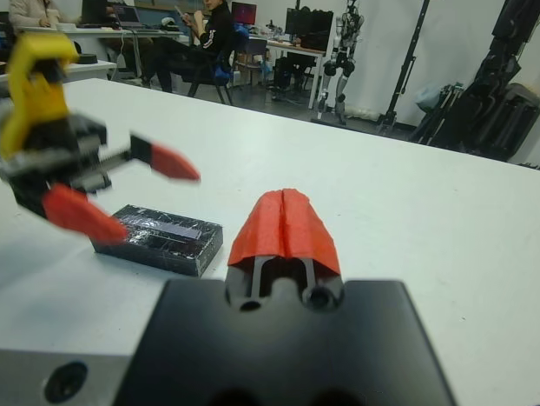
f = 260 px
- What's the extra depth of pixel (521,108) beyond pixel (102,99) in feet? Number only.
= 4.9
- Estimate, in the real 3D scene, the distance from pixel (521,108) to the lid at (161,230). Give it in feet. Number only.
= 10.2
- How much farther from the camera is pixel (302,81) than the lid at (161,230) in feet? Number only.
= 12.0
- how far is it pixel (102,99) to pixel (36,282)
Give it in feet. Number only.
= 2.0
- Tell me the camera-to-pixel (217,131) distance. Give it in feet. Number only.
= 1.9
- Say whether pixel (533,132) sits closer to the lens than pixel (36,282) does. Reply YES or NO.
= NO
